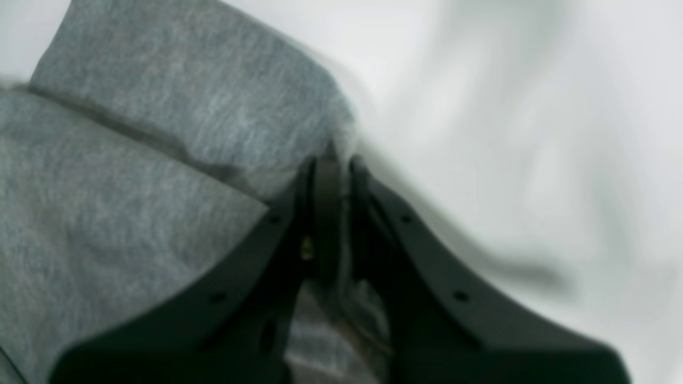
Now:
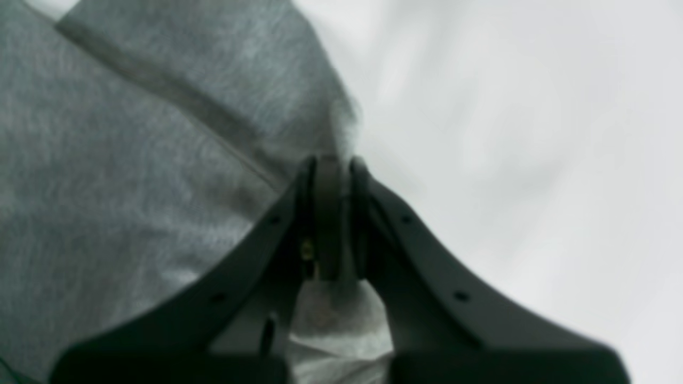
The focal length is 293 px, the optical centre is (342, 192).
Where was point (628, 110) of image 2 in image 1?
out of view
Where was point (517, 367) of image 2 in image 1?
on the gripper
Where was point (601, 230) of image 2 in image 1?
out of view
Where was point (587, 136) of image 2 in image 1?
out of view
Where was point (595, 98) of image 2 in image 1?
out of view
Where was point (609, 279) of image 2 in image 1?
out of view
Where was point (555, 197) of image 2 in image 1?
out of view
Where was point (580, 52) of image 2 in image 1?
out of view
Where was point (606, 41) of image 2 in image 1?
out of view
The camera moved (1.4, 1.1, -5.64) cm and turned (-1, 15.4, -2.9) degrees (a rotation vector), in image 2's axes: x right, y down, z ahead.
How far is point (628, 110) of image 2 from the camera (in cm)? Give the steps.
In image 1: out of view, so can't triangulate
Depth by eye ≈ 17.7 cm
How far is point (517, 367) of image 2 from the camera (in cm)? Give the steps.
In image 1: it moves with the camera, so can't triangulate
Depth by eye ≈ 3.8 cm
